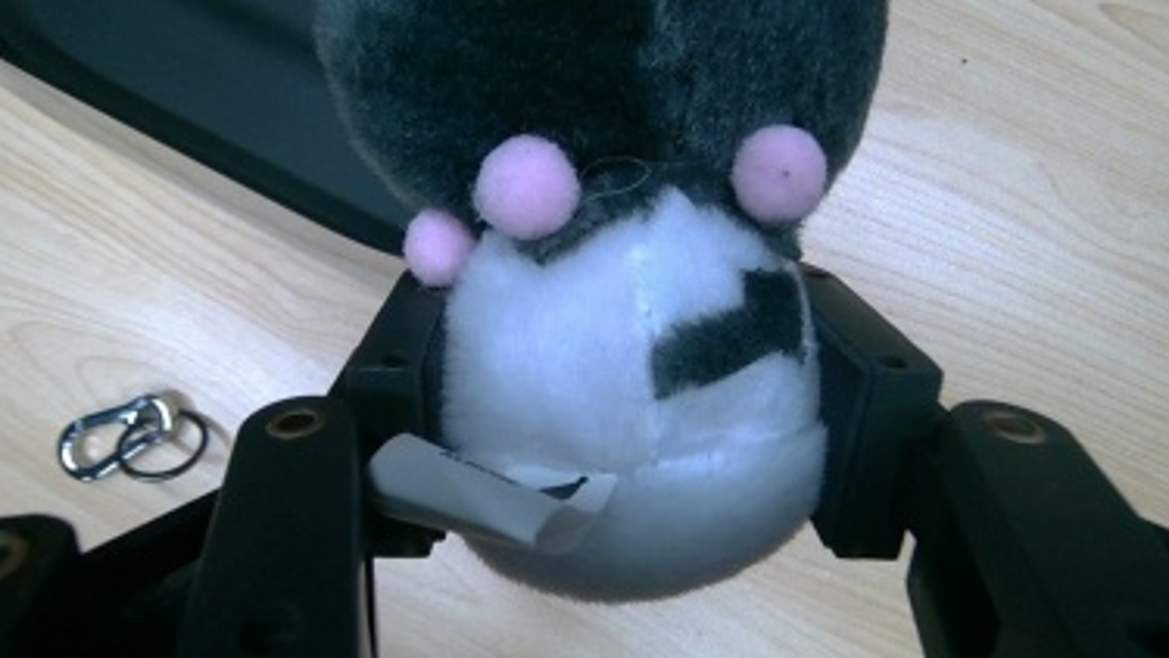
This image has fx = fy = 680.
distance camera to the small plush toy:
6.8 centimetres.
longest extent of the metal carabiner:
4.9 centimetres.
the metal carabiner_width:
2.1 centimetres.
